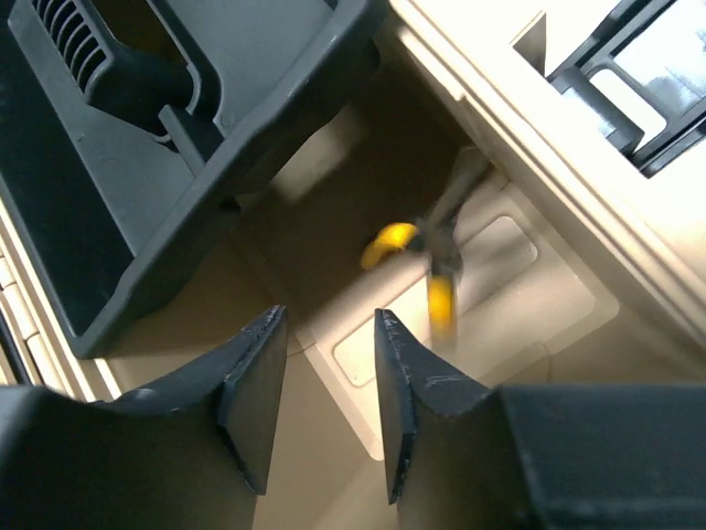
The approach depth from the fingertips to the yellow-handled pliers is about 13cm.
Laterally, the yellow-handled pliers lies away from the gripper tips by 6cm to the right.
